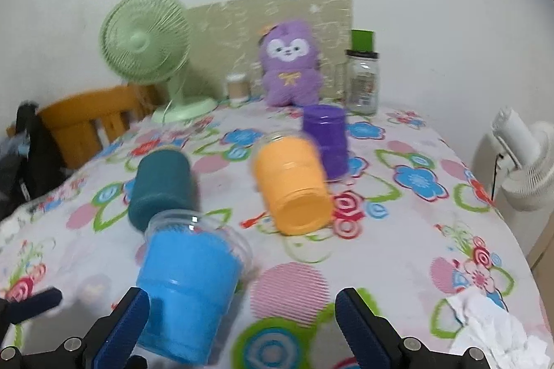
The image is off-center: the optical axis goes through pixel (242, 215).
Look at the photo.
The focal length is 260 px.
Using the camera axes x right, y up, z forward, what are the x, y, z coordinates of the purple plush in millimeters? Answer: (105, 377, 468)
